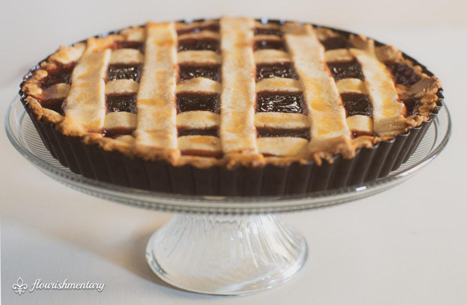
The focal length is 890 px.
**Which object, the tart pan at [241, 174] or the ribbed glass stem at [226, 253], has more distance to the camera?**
the ribbed glass stem

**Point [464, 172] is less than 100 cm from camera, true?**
yes

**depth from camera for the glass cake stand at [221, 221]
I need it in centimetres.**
59.6 cm

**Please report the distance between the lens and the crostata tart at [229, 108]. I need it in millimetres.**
535 mm

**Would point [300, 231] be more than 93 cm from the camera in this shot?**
no

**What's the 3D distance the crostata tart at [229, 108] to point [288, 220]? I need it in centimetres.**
13.8 cm

